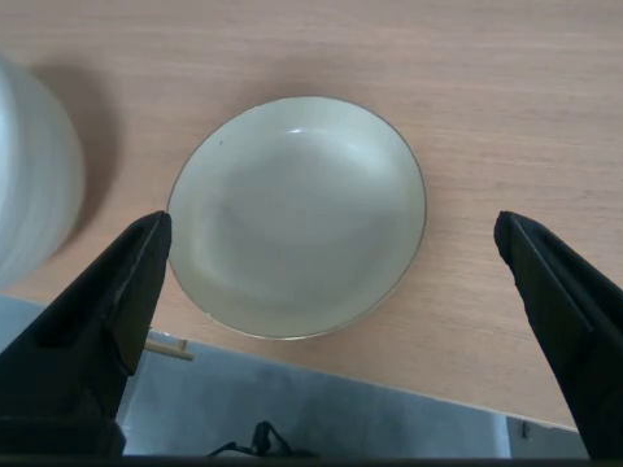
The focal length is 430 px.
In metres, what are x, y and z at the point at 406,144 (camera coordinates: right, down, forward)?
(0.055, -0.052, 0.246)

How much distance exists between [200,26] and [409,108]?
0.18 m

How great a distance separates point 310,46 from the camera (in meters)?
0.31

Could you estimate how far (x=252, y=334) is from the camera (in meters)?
0.22

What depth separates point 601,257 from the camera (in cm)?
22.1

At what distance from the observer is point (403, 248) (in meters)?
0.23

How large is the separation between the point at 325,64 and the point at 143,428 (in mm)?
1022

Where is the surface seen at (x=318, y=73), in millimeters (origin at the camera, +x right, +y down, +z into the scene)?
(5, -113, 299)

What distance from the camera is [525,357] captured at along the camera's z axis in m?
0.21

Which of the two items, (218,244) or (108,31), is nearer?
(218,244)

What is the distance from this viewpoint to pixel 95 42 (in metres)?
0.36

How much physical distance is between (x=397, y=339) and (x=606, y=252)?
0.12 metres

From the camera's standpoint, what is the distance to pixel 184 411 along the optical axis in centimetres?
101.8

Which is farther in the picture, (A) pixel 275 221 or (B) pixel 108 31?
(B) pixel 108 31

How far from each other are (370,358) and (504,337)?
69 millimetres

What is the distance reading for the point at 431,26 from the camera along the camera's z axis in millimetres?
288

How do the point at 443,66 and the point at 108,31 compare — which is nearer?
the point at 443,66

